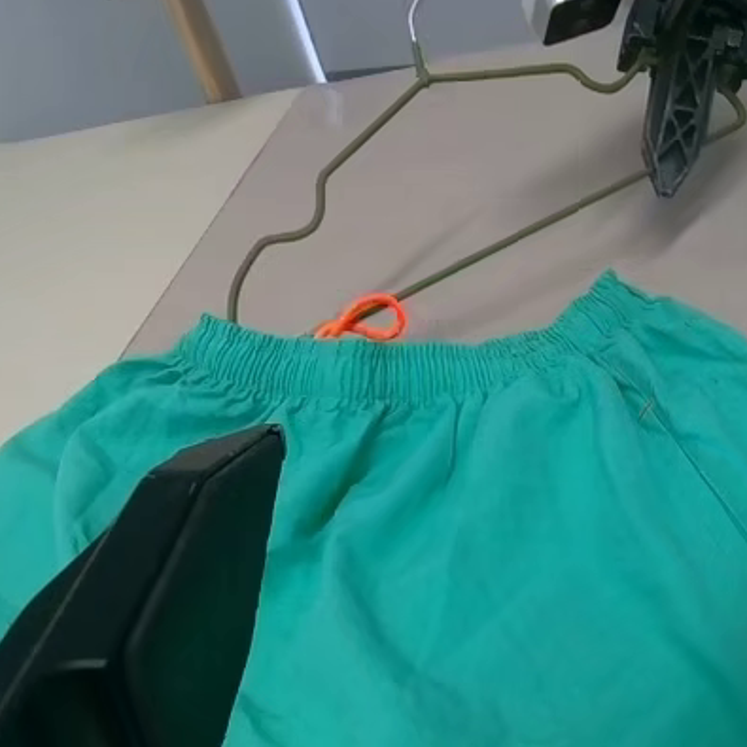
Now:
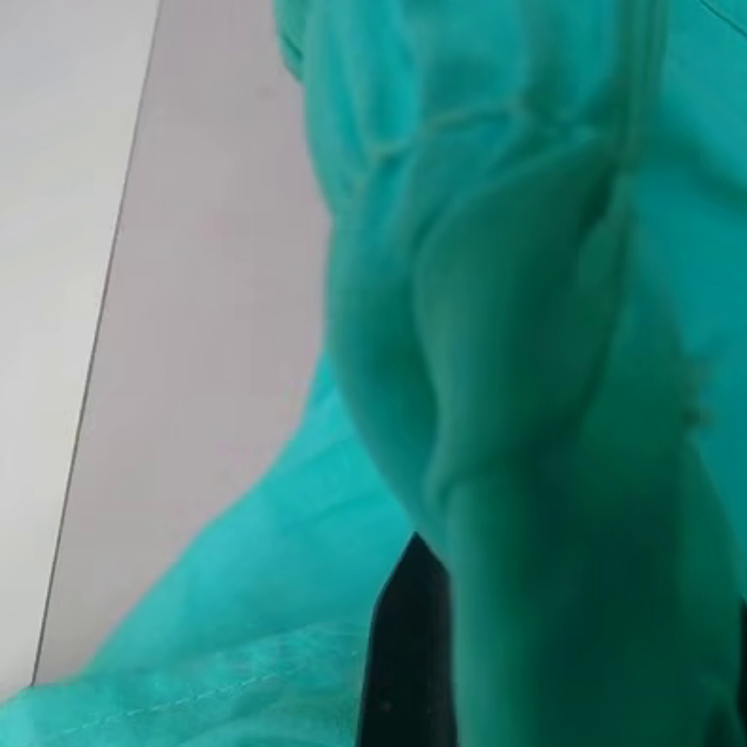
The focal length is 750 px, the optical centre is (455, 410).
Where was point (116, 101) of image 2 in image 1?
[118, 334]
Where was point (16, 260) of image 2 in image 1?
out of view
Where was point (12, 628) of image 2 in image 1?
out of view
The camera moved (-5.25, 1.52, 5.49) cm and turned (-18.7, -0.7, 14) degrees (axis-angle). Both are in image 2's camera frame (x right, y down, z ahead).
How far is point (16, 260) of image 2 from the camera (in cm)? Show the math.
Same point in image 1: out of view, so can't triangulate
Estimated depth ~ 33.9 cm
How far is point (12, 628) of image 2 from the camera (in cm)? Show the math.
Same point in image 1: out of view, so can't triangulate
Estimated depth ~ 25.3 cm
